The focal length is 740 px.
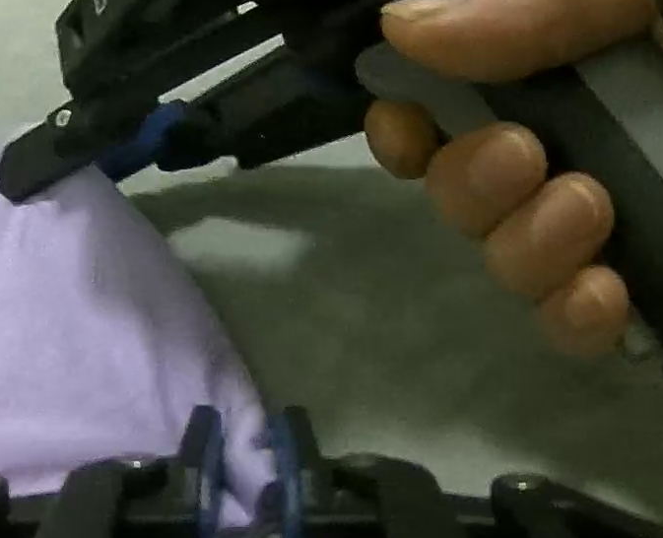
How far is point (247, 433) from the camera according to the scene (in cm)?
15.0

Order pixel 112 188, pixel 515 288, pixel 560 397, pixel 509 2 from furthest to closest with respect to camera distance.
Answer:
pixel 112 188, pixel 560 397, pixel 515 288, pixel 509 2

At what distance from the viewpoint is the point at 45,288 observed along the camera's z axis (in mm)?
179

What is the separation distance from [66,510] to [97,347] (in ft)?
0.281

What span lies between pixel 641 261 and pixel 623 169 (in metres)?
0.019

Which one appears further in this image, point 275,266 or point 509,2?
point 275,266

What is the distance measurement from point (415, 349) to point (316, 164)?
9.3cm

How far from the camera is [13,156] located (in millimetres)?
202

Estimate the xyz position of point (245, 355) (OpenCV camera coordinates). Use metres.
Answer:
(-0.021, 0.021, 0.179)

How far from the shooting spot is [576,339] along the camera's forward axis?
0.150 meters

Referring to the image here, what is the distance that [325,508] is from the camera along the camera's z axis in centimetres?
10.4

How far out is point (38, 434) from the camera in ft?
0.472

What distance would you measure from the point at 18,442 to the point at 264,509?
54 mm

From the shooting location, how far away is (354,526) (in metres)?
0.101

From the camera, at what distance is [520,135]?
14.8 cm

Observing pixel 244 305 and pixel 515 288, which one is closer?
pixel 515 288

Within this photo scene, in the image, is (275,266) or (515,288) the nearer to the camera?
(515,288)

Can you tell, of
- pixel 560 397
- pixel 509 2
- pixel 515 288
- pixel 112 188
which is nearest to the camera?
pixel 509 2

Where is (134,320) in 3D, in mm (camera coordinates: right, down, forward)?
(-48, 13, 174)

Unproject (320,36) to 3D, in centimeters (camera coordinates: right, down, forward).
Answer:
(-0.2, -5.7, 17.4)

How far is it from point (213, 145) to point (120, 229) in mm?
46

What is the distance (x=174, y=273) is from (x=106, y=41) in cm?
6.1

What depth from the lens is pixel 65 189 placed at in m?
0.206
